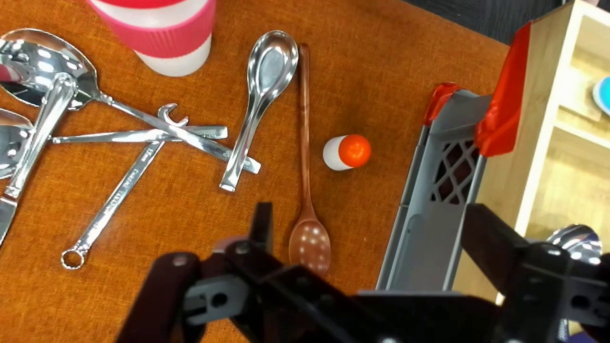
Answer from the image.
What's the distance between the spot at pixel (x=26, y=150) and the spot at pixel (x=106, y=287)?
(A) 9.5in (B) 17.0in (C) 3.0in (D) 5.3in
D
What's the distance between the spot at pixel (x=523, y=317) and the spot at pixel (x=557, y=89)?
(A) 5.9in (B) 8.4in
B
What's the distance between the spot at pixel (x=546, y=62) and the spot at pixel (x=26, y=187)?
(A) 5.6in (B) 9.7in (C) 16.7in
C
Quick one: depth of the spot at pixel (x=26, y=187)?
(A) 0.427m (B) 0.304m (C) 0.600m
B
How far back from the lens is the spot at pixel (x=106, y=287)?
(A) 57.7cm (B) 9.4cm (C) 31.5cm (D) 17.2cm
C
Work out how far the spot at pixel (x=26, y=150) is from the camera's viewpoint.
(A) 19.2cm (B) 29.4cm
B
